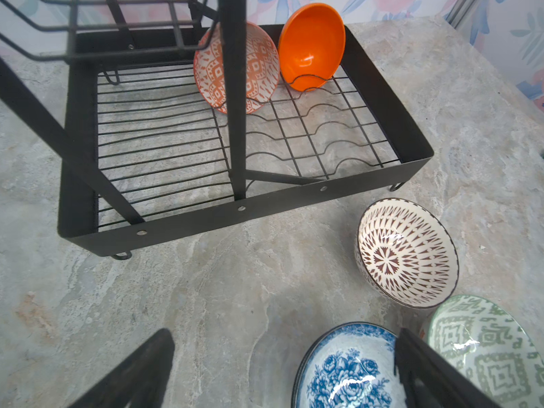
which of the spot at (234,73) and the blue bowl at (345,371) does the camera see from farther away blue bowl at (345,371)
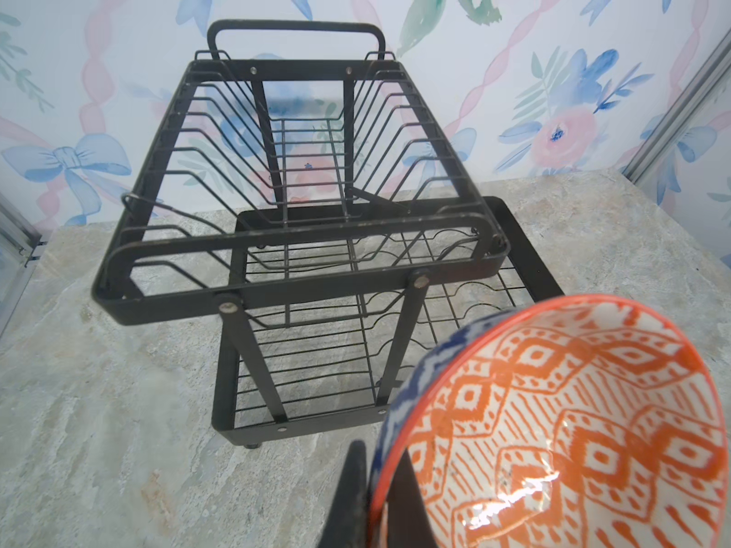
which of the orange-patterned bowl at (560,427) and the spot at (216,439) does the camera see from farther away spot at (216,439)
